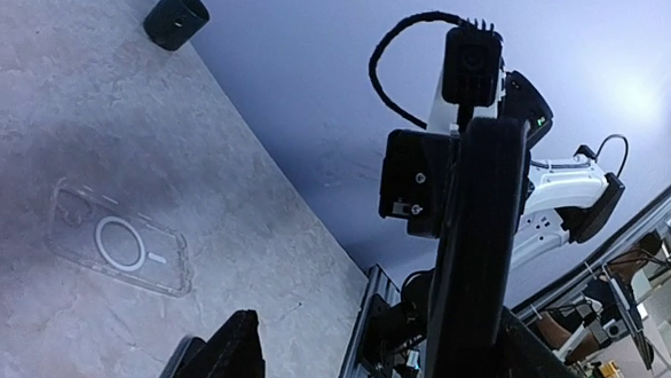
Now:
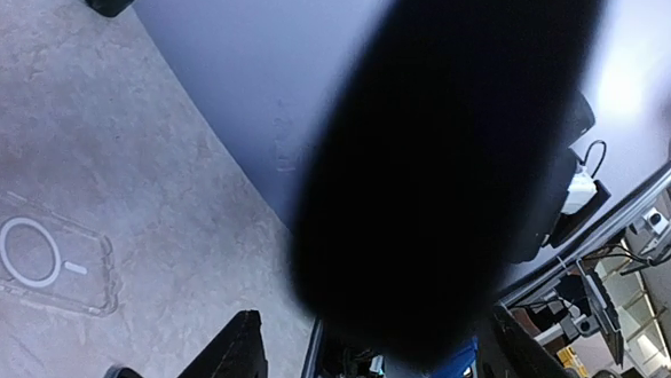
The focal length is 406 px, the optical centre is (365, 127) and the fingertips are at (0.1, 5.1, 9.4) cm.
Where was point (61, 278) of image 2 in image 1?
[145, 265]
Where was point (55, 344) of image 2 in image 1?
[140, 315]
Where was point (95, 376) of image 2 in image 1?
[172, 342]
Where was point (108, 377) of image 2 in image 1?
[182, 344]
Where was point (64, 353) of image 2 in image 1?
[148, 323]
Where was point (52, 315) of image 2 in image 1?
[138, 293]
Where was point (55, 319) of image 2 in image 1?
[141, 296]
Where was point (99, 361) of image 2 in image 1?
[175, 331]
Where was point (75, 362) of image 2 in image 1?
[156, 331]
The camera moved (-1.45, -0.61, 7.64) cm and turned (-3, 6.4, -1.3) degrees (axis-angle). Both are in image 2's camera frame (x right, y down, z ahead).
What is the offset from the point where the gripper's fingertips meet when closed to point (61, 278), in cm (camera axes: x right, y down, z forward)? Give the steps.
In image 1: (145, 265)
Lens distortion: too large to triangulate
Estimated depth ≈ 22.5 cm
Right of the camera ≈ -22.4 cm
Down from the camera ≈ 11.1 cm
From the fingertips = (right, down, depth) − fingertips = (-22.4, 11.1, 22.5) − (0.1, 5.1, 9.4) = (-22.5, 6.0, 13.1) cm
Between the fingers? no
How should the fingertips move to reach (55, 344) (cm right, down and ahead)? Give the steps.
In image 1: (140, 315)
Lens distortion: too large to triangulate
Estimated depth ≈ 18.6 cm
Right of the camera ≈ -20.6 cm
Down from the camera ≈ 14.4 cm
From the fingertips = (right, down, depth) − fingertips = (-20.6, 14.4, 18.6) − (0.1, 5.1, 9.4) = (-20.7, 9.3, 9.2) cm
Between the fingers? no
